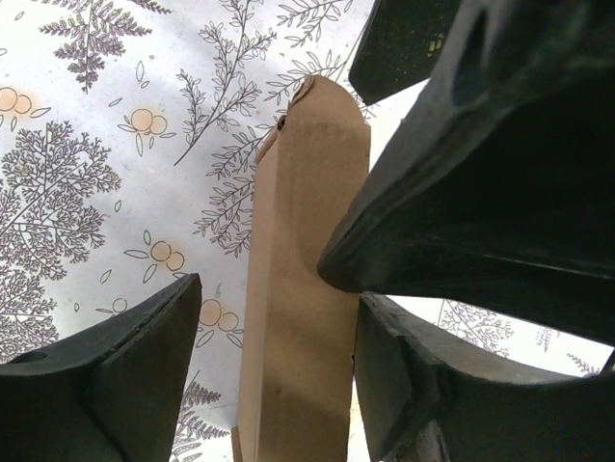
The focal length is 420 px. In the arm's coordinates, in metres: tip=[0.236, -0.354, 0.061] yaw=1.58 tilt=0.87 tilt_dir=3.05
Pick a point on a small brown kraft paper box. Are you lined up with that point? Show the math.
Small brown kraft paper box: at (311, 158)
Going straight down, the gripper lands at: (269, 288)
Offset right in the image: about 0.007 m
Offset up in the image: about 0.040 m
Image right, in the arm's axes = (cos(yaw), sin(yaw)) = (cos(1.58), sin(1.58)) = (-0.009, 1.000)
Image up, in the arm's axes = (-sin(yaw), cos(yaw)) = (-1.000, -0.009)
Move = offset right * image right + offset up * image up = 0.007 * (-0.009, 1.000) + 0.040 * (-1.000, -0.009) = (-0.040, 0.007) m
Goal = tip + move = (0.236, -0.354) + (-0.040, 0.007) = (0.196, -0.347) m
Length of the move = sqrt((-0.040)^2 + 0.007^2) = 0.041 m
Lined up (within 0.02 m)? 0.041 >= 0.02, so no
